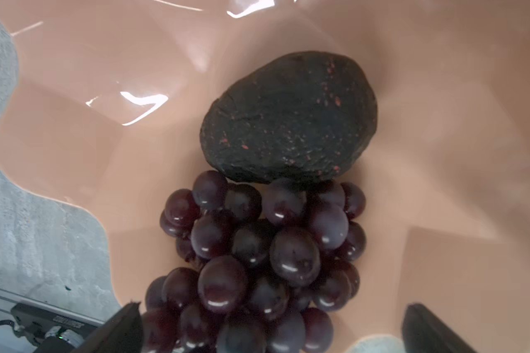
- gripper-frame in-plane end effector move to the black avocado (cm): 0 to the right / 5 up
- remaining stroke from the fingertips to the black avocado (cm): 4
